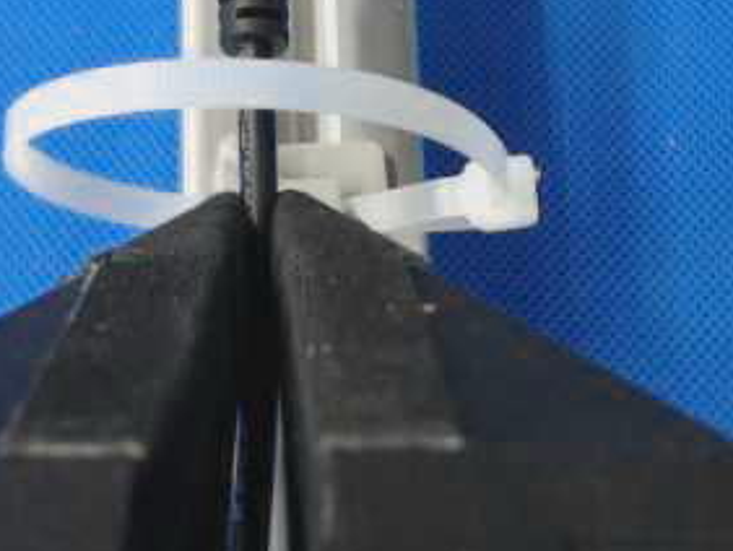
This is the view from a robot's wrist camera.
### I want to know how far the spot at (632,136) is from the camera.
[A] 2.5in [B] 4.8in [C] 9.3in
[C] 9.3in

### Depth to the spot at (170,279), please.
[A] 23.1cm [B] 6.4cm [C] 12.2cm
[C] 12.2cm

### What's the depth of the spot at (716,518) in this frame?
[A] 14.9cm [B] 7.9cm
[B] 7.9cm

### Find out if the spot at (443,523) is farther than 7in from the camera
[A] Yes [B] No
[B] No

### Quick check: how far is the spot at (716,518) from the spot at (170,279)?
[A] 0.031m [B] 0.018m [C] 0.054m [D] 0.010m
[C] 0.054m

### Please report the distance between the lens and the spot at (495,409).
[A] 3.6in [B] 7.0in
[A] 3.6in

